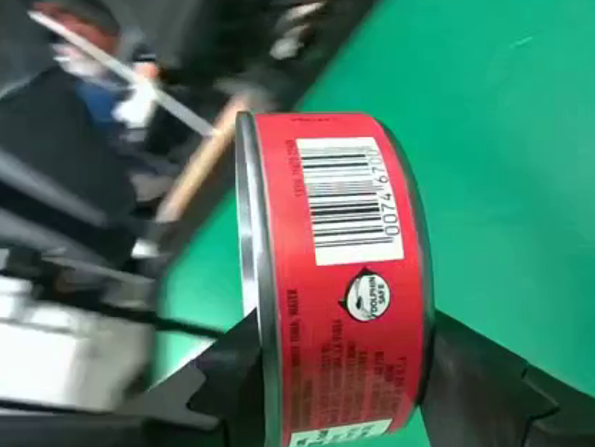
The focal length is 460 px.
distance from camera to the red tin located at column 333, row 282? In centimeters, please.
roughly 7.8 centimeters
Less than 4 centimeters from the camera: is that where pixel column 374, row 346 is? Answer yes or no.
no
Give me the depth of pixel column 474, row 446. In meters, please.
roughly 0.072 meters
